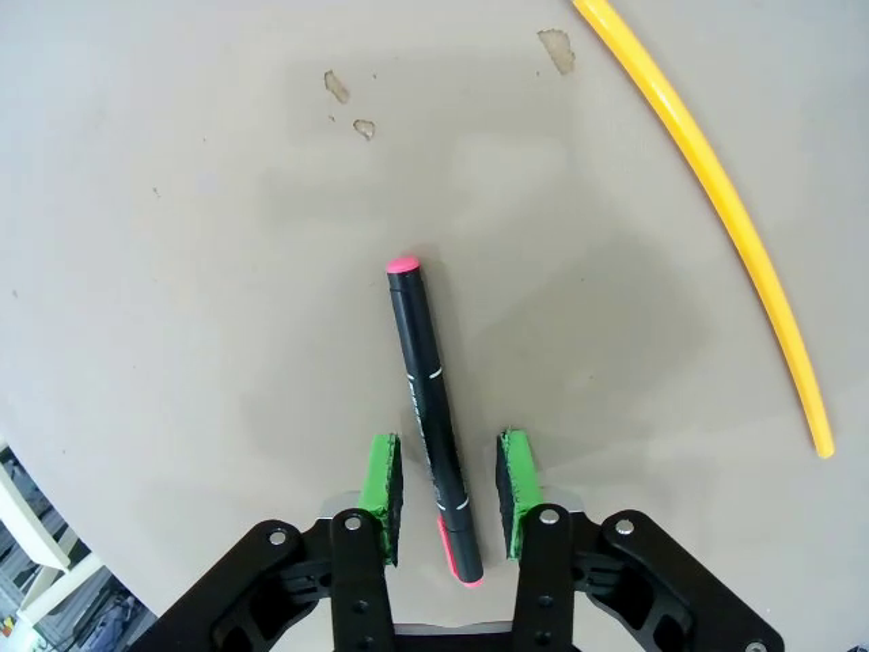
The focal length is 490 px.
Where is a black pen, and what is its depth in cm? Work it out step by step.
Position in the image: (414, 325)
Opposite edges: (418, 426), (450, 419)
Apparent span = √((450 − 418)² + (426 − 419)²) = 33 px
Actual span ≈ 1.0 cm
Distance = focal length × actual span / apparent span = 490 × 1.0 / 33 = 14.8 cm
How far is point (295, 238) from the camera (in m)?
0.140
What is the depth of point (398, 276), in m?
0.133
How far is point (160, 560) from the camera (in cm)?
24.0
